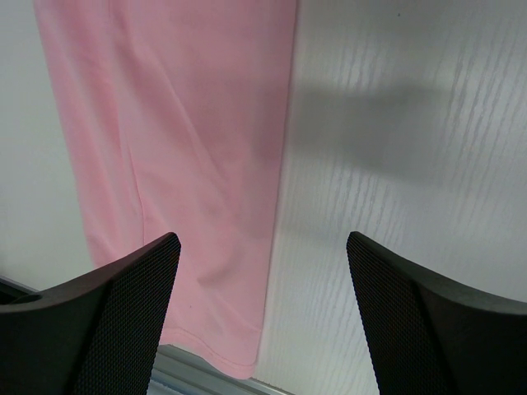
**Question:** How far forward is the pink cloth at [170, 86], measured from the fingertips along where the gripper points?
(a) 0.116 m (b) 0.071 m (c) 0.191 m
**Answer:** a

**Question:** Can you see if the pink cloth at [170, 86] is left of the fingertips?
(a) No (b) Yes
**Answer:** b

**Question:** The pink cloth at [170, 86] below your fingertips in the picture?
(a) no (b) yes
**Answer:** a

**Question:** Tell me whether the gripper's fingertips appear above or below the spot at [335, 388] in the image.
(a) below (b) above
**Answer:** b

